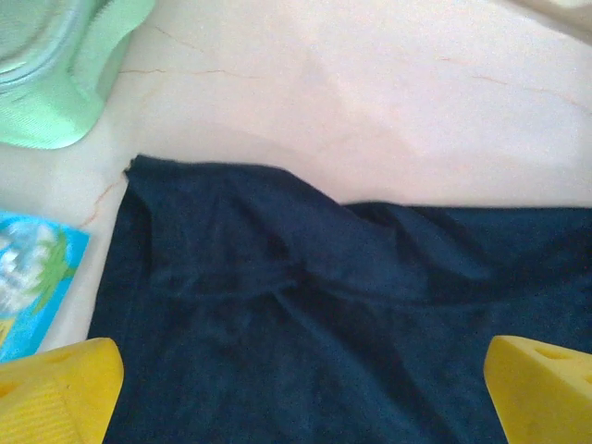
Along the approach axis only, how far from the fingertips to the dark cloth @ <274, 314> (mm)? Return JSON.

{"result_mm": 132}

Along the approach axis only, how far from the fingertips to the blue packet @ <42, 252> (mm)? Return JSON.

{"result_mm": 115}

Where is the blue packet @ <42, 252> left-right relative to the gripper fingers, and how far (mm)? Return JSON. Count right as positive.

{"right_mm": -154}

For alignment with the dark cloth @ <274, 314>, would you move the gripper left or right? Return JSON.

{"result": "left"}

